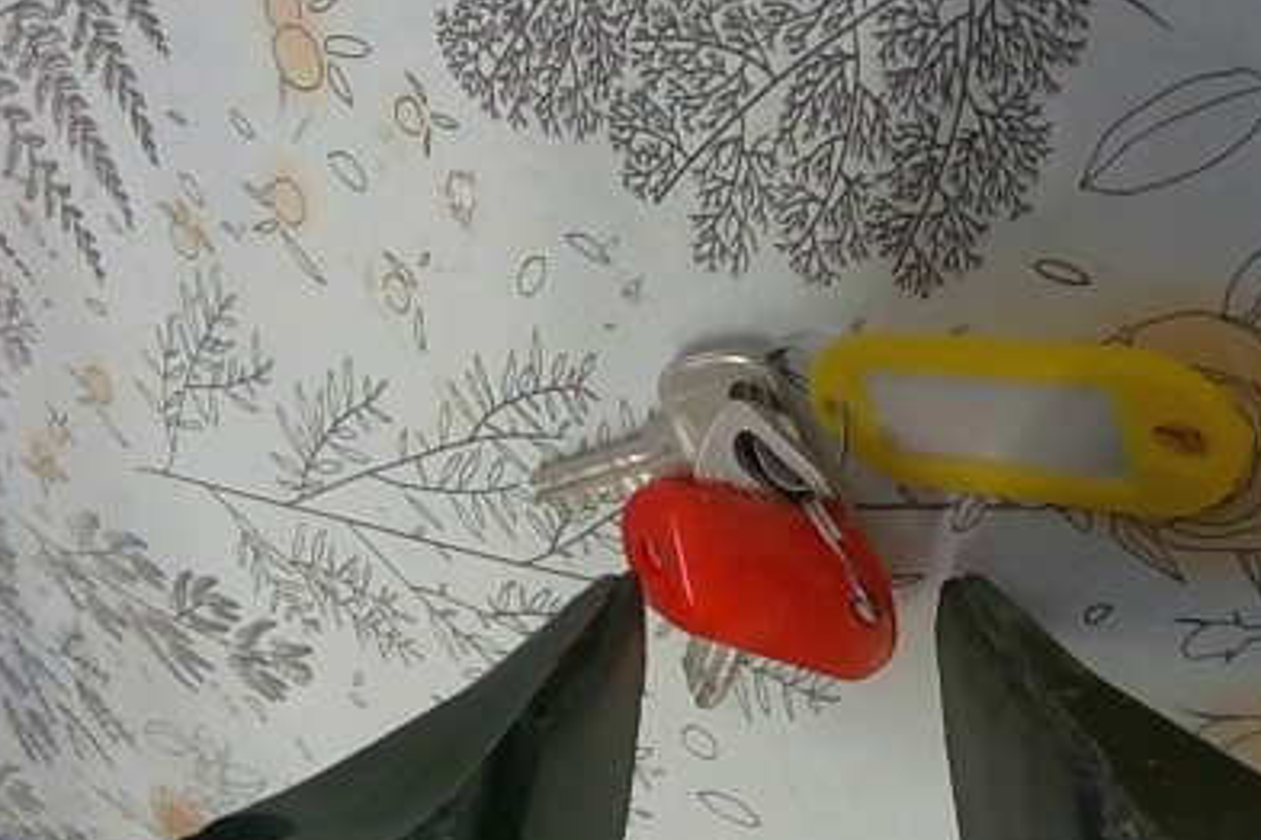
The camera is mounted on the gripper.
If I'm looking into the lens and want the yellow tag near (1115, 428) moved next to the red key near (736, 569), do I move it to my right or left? right
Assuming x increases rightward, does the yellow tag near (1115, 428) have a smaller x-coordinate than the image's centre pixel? no
